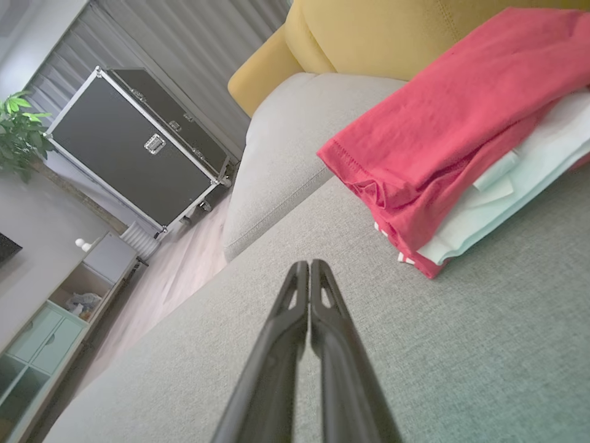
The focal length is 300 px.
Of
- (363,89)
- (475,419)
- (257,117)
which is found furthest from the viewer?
(257,117)

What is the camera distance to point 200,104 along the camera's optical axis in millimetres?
3509

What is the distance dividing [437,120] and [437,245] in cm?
8.0

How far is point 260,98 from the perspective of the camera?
2691 millimetres

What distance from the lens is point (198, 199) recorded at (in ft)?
9.05

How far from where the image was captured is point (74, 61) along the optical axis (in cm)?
323.0

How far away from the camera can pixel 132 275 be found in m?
3.19

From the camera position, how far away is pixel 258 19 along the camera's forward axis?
10.572 ft

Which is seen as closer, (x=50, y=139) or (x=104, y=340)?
(x=104, y=340)

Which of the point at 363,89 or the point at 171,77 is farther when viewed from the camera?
the point at 171,77

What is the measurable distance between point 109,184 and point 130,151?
36.3 cm

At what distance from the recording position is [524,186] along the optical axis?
0.522ft

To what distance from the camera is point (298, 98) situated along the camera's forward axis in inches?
51.71

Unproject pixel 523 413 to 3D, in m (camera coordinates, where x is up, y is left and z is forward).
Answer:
(-0.078, -0.094, 0.111)

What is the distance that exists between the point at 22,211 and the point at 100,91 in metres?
1.38

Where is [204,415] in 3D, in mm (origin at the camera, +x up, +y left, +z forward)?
(-153, 71, 228)

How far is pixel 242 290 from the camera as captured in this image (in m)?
0.34

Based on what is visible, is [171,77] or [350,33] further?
[171,77]

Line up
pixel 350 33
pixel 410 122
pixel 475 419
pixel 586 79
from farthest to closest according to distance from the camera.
pixel 350 33 → pixel 410 122 → pixel 586 79 → pixel 475 419

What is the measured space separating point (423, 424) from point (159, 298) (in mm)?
2128

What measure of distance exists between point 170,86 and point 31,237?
2000mm

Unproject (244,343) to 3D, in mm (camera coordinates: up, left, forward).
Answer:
(-107, 44, 258)

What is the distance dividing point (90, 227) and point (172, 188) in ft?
4.07
